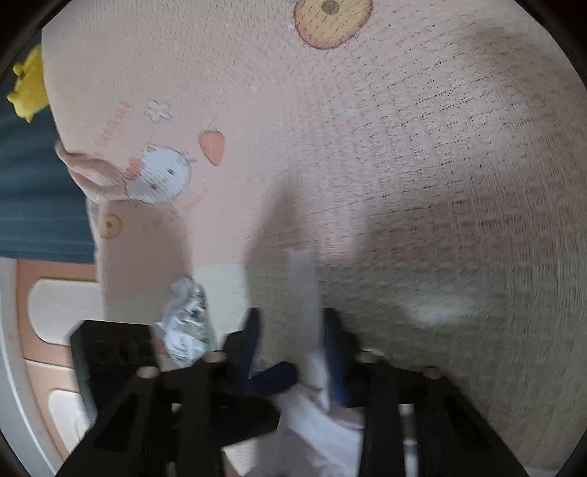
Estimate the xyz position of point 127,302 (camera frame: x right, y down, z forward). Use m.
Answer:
(-0.363, 0.109, 0.393)

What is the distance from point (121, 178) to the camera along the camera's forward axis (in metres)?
0.365

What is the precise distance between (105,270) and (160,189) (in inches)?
8.75

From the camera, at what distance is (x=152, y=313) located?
42.0cm

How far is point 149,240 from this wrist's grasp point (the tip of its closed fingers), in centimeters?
43.4

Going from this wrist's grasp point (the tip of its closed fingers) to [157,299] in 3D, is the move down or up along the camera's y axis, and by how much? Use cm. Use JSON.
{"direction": "down", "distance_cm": 6.5}

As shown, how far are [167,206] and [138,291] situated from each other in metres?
0.199

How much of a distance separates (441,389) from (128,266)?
0.534 m

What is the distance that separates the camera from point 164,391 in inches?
2.26

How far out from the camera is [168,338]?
36.3 centimetres

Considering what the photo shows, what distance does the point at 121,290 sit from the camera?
1.277 ft

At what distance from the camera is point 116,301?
0.381 m

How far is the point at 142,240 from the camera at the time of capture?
0.415m

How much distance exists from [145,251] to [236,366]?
460mm

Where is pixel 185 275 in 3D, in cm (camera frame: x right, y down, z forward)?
(-22.4, 4.7, 43.8)

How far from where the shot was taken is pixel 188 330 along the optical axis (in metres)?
0.327

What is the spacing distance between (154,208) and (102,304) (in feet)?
0.832

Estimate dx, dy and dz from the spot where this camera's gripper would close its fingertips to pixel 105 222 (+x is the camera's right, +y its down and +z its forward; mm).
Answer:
(-416, -103, 241)

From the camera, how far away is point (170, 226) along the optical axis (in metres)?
0.444

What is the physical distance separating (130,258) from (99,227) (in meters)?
0.108

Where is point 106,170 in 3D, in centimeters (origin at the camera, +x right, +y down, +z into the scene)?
(-39.9, -17.7, 33.9)
